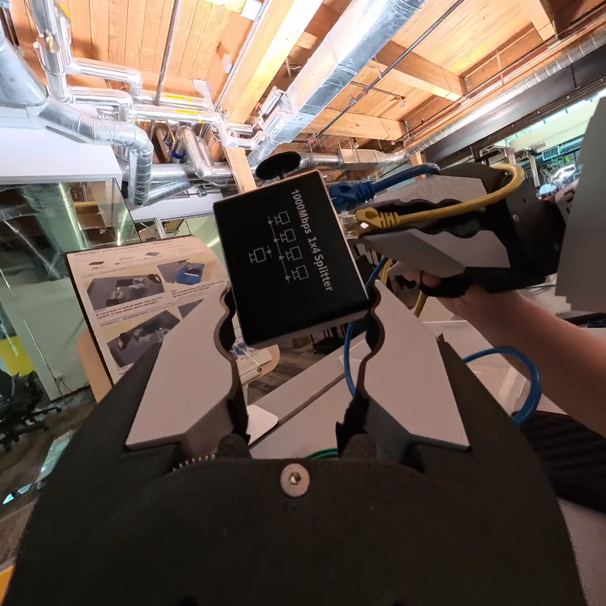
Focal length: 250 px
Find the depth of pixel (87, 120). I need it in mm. 2122
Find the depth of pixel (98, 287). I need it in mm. 497
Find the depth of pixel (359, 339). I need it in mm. 965
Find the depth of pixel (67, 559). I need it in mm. 44
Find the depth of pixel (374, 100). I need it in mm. 4576
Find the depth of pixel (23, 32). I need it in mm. 1995
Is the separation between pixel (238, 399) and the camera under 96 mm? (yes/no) yes
